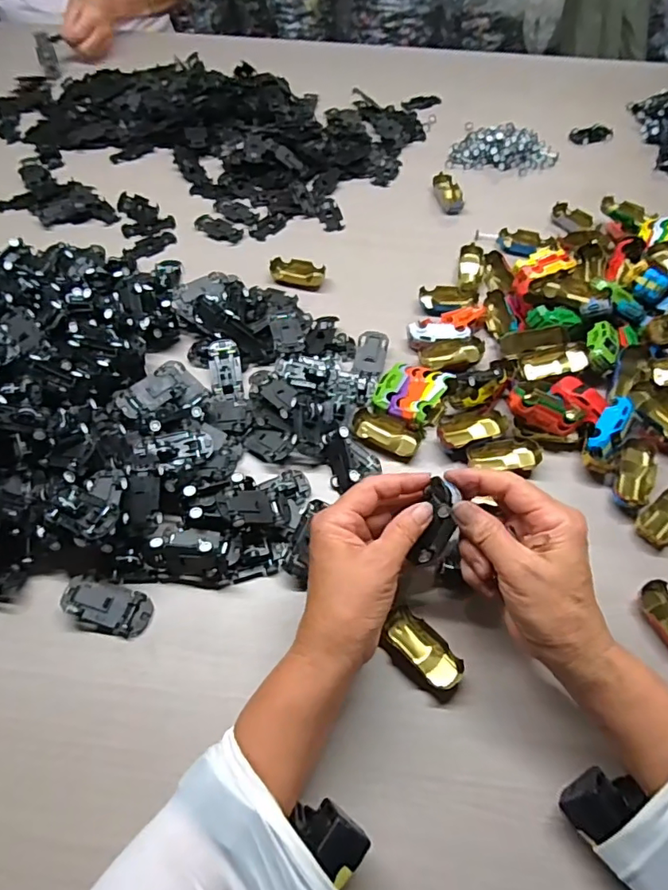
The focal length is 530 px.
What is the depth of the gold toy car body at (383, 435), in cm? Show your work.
Edges: (353, 418), (418, 449)
True size ~ 6.7 cm
Size in pixels = sqrt((418 - 353)**2 + (449 - 418)**2) = 72 px
Depth = focal length * true size / size in pixels = 530 * 6.7 / 72 = 49.3 cm
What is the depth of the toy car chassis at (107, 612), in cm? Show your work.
Edges: (61, 598), (152, 618)
True size ~ 7.1 cm
Size in pixels = sqrt((152 - 61)**2 + (618 - 598)**2) = 93 px
Depth = focal length * true size / size in pixels = 530 * 7.1 / 93 = 40.5 cm
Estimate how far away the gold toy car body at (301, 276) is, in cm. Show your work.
Edges: (269, 269), (325, 278)
True size ~ 6.6 cm
Size in pixels = sqrt((325 - 269)**2 + (278 - 269)**2) = 57 px
Depth = focal length * true size / size in pixels = 530 * 6.6 / 57 = 61.4 cm
